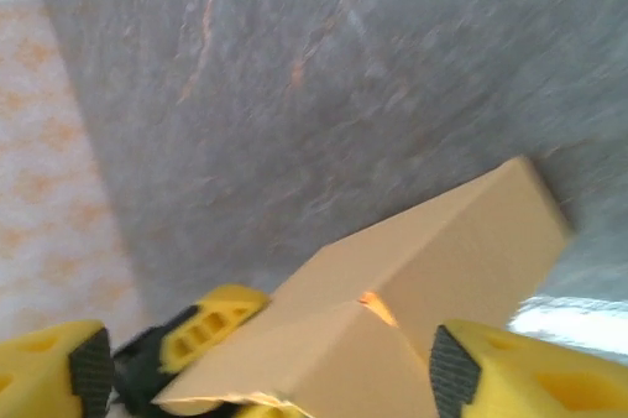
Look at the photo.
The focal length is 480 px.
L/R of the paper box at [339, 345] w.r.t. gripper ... Right
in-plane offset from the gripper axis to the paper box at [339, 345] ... Right by 0.020 metres / down by 0.034 metres
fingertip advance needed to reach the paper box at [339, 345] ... 0.031 metres
